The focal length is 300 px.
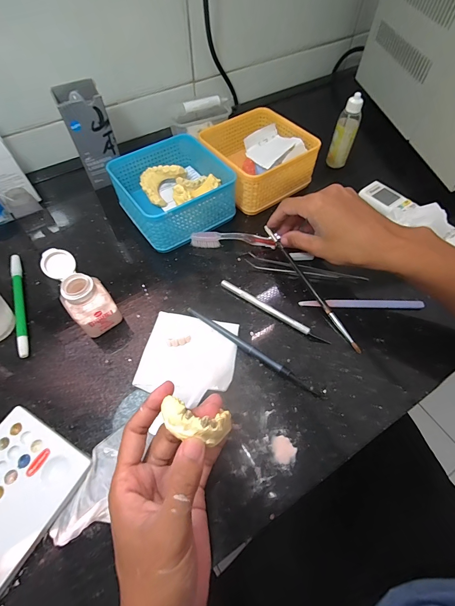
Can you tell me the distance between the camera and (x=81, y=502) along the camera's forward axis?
0.246 m

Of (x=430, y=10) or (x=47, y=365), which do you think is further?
(x=430, y=10)

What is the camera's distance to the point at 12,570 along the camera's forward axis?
0.221m

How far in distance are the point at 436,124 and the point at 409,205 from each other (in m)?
0.126

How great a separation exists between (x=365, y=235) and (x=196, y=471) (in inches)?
9.80

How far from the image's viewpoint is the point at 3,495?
244 millimetres

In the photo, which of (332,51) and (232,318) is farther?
(332,51)

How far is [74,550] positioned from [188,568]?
0.114m

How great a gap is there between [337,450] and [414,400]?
93 millimetres

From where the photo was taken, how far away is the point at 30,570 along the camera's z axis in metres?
0.226

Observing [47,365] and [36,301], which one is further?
[36,301]

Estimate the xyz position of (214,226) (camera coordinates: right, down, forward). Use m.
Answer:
(-0.018, -0.104, 0.403)

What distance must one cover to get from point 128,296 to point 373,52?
2.047 ft

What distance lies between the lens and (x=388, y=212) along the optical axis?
0.422m

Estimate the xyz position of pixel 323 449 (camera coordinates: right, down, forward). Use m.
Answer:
(0.087, 0.132, 0.269)

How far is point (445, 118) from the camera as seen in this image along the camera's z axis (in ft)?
1.369

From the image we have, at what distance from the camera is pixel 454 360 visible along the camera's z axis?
0.307 meters

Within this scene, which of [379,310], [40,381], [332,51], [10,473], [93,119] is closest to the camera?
[10,473]

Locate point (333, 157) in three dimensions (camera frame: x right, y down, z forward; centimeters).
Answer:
(17.7, -24.3, 50.0)

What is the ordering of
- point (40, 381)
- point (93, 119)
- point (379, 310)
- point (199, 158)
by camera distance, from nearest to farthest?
point (40, 381) < point (379, 310) < point (93, 119) < point (199, 158)

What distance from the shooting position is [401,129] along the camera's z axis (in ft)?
1.674

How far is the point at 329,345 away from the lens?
32.2 cm

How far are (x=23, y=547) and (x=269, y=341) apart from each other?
26.7 cm
